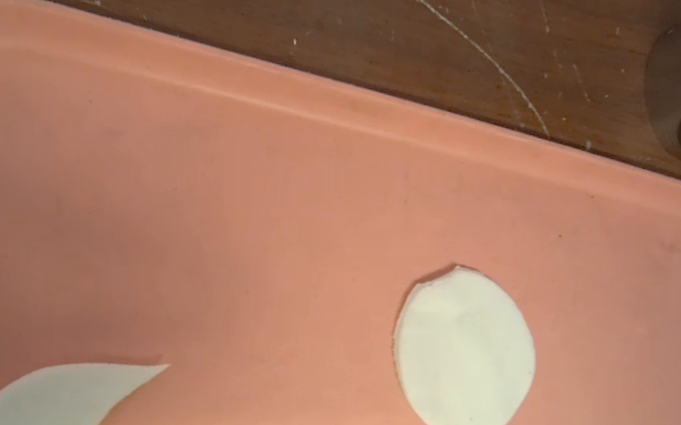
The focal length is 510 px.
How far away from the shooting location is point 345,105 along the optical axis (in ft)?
0.700

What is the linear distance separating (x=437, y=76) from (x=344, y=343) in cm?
11.6

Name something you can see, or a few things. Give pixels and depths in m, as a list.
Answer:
- dumpling wrapper (466, 357): 0.223 m
- pink tray (285, 161): 0.198 m

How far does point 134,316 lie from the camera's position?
15.8 cm

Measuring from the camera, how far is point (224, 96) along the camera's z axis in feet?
0.625

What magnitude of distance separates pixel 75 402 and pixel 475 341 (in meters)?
0.163

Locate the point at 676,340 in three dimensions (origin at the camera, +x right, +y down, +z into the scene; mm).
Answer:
(164, 64, 292)

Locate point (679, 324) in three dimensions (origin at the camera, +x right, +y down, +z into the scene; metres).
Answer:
(0.166, 0.057, 0.295)

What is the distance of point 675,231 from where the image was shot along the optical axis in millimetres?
303

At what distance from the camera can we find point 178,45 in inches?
7.06

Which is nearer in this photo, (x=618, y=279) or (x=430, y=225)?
(x=430, y=225)

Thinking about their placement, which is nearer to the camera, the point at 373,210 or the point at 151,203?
the point at 151,203

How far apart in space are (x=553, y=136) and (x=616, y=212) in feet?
0.158

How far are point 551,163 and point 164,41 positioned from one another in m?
0.180

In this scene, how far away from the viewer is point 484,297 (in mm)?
233

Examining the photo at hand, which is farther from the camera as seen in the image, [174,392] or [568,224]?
[568,224]

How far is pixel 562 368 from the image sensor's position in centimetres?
25.1

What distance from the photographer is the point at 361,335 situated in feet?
0.660
